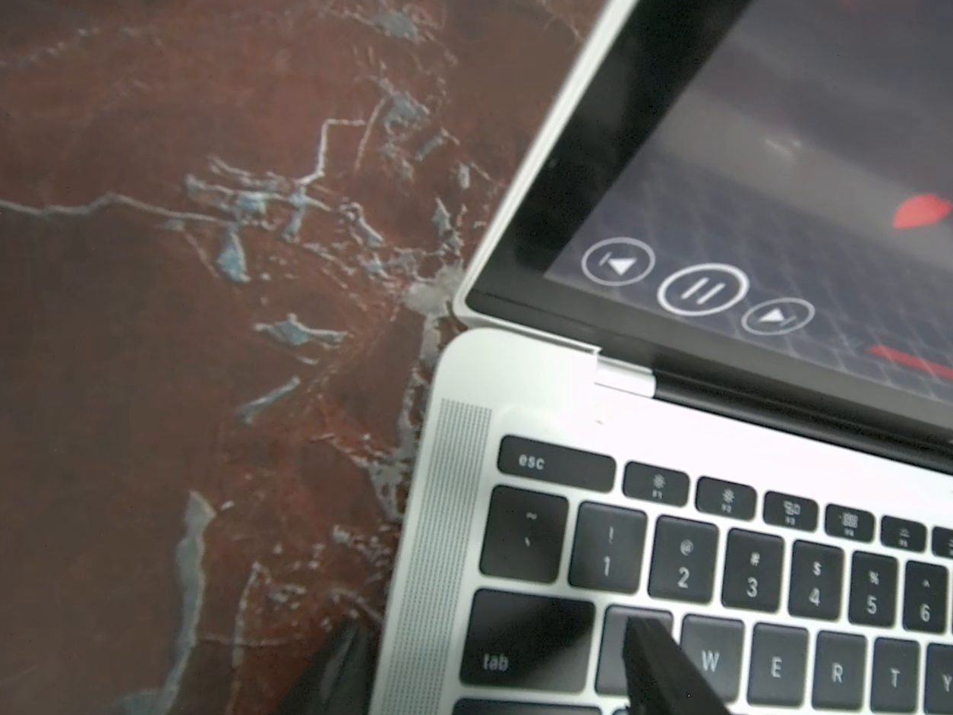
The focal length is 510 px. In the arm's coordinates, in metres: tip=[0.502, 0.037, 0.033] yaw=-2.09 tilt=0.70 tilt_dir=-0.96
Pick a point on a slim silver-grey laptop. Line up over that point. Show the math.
Slim silver-grey laptop: at (830, 402)
Going straight down, the gripper lands at: (494, 635)
Gap right in the image ≈ 0.071 m
Gap up in the image ≈ 0.042 m
Image right, in the arm's axes = (cos(yaw), sin(yaw)) = (cos(-2.09), sin(-2.09)) = (-0.496, -0.868)
Image up, in the arm's axes = (-sin(yaw), cos(yaw)) = (0.868, -0.496)
Move = gap right × image right + gap up × image up = 0.071 × (-0.496, -0.868) + 0.042 × (0.868, -0.496) = (0.001, -0.082) m
Goal = tip + move = (0.502, 0.037) + (0.001, -0.082) = (0.503, -0.045) m
Length of the move = √(0.001² + (-0.082)²) = 0.082 m
Already lined up (within 0.02 m)? 0.082 ≥ 0.02, so no
